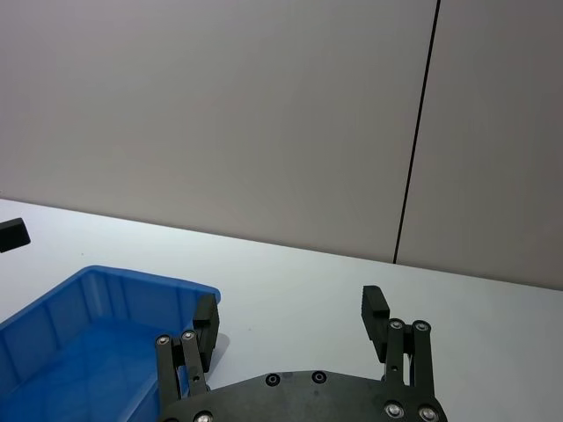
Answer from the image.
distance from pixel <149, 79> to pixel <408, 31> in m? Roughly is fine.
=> 0.41
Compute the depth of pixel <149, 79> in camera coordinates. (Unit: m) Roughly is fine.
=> 0.58
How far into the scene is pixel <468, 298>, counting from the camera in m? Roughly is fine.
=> 0.48
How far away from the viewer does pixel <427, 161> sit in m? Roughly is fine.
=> 0.49
